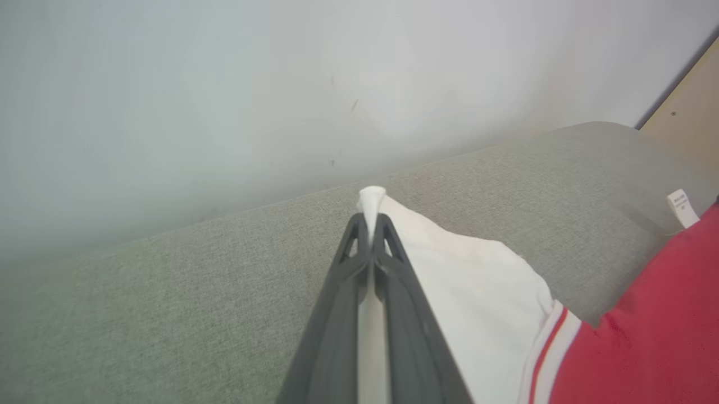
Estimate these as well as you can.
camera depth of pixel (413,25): 33 centimeters
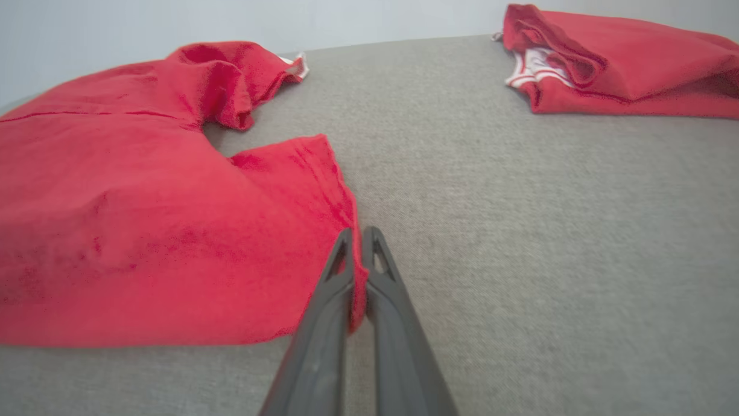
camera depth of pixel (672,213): 15 centimeters
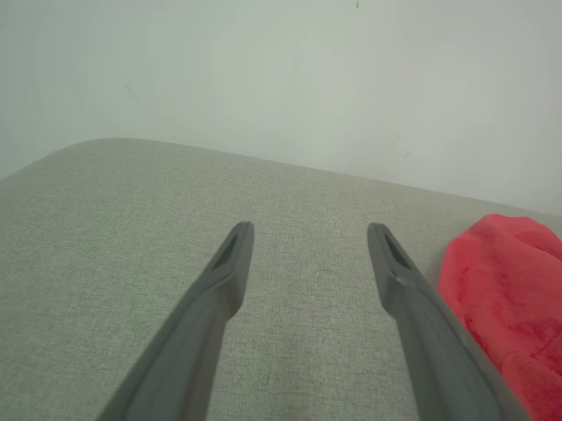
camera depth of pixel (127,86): 59 centimeters
